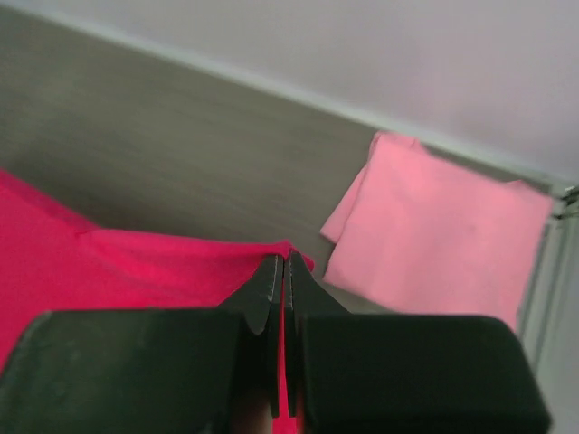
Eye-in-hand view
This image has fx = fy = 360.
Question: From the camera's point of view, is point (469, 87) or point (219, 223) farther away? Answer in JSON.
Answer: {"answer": "point (219, 223)"}

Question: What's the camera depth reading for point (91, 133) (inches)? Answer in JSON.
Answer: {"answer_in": 22.9}

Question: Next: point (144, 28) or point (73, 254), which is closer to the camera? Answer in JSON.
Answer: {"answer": "point (73, 254)"}

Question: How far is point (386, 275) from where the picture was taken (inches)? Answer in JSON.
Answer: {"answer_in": 17.6}

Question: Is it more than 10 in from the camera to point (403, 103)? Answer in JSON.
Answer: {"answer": true}

